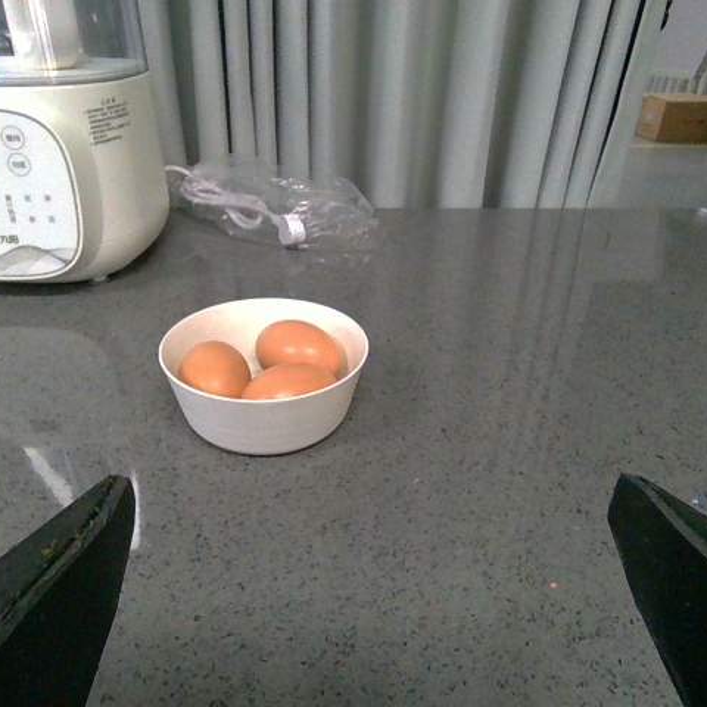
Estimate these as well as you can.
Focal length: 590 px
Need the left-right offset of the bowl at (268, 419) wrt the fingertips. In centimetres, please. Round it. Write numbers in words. left: three centimetres
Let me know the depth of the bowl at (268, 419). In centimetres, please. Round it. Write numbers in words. twenty-nine centimetres
